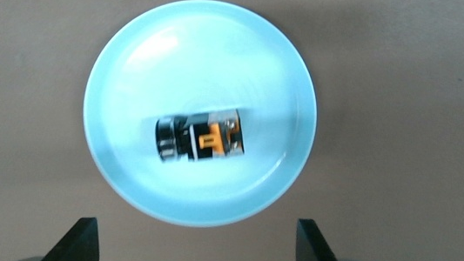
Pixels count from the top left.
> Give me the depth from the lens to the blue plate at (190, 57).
Estimated at 0.268 metres.
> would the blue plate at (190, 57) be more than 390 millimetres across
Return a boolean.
false
